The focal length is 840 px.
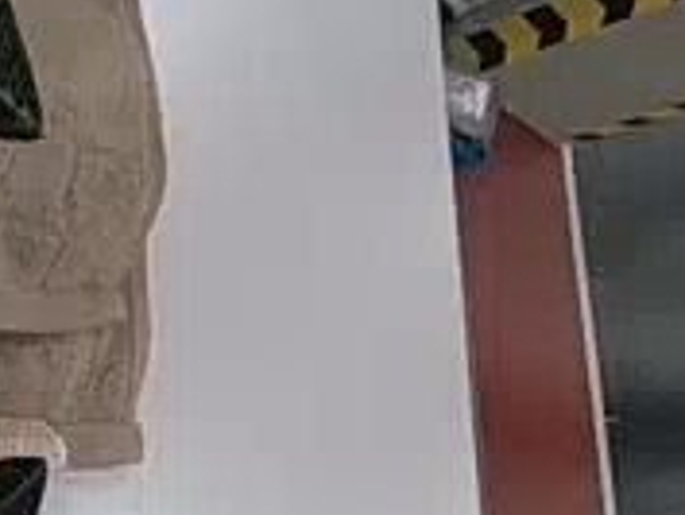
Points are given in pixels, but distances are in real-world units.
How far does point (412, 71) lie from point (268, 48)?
14.0 centimetres

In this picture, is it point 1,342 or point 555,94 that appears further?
point 555,94

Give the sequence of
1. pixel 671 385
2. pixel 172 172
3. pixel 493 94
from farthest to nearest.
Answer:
1. pixel 671 385
2. pixel 493 94
3. pixel 172 172

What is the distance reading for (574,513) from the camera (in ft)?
8.769

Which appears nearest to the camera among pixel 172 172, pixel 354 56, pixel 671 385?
pixel 172 172

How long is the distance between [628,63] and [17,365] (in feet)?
8.173

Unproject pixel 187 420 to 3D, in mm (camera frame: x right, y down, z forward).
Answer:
(-62, 65, 335)

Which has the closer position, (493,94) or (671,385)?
(493,94)

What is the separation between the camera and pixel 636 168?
4068mm

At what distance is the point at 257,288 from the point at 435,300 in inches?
6.13

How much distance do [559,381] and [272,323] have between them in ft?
8.285

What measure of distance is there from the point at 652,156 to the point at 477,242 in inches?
88.78

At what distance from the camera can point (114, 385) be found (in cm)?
29.9

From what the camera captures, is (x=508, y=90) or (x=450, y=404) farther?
(x=508, y=90)

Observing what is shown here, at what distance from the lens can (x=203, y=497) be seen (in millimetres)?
332

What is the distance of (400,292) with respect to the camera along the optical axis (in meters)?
0.478

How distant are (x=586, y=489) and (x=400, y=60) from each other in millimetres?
2553

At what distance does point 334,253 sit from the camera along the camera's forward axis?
0.436 metres

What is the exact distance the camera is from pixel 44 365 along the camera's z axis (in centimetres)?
28.2

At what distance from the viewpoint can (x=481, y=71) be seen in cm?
248.2

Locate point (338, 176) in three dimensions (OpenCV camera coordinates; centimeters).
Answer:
(-0.2, -4.3, 45.6)

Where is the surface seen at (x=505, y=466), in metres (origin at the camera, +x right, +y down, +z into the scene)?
(0.459, 0.592, 2.344)

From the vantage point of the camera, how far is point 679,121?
506.4 centimetres
